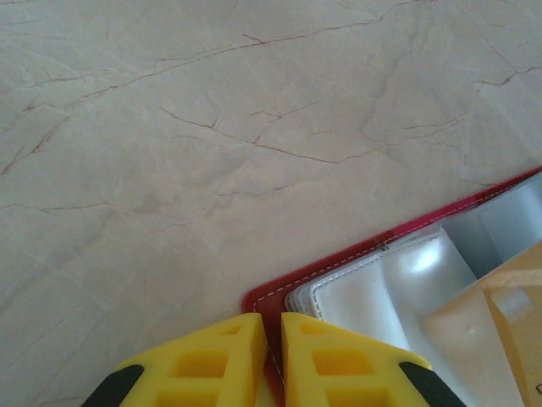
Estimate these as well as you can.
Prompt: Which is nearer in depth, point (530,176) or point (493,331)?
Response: point (493,331)

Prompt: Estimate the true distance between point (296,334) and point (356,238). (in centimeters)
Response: about 4.9 cm

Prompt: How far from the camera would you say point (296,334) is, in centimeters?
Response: about 7.5 cm

